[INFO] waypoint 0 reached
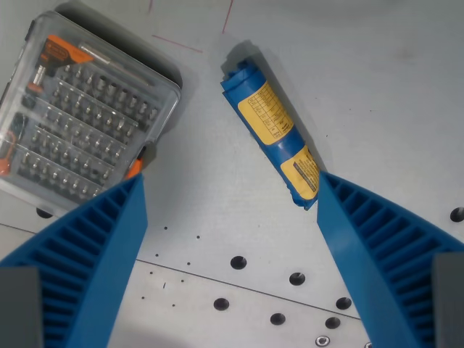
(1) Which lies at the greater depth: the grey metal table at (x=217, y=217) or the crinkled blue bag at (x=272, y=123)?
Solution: the grey metal table
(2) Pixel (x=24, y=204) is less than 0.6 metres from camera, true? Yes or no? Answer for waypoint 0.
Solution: yes
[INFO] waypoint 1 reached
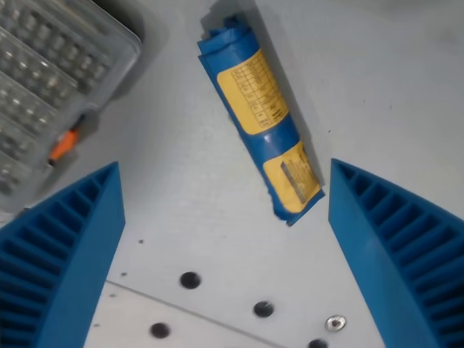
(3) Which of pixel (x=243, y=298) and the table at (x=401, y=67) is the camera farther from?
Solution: pixel (x=243, y=298)
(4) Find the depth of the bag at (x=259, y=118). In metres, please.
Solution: 0.346 metres
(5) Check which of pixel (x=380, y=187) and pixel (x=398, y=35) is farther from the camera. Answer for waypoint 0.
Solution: pixel (x=380, y=187)
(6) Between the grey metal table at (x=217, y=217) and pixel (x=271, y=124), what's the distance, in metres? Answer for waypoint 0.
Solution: 0.126 metres
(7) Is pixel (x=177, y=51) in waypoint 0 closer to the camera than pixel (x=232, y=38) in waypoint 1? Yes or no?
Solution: no
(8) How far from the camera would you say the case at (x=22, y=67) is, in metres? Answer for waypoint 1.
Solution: 0.344 metres
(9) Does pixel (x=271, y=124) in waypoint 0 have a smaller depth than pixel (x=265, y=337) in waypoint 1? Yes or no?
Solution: yes
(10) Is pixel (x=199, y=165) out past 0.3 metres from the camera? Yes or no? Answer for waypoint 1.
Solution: yes
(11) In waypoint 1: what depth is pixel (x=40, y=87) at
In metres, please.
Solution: 0.350 metres
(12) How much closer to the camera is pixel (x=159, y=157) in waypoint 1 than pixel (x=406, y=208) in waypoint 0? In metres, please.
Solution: 0.067 metres
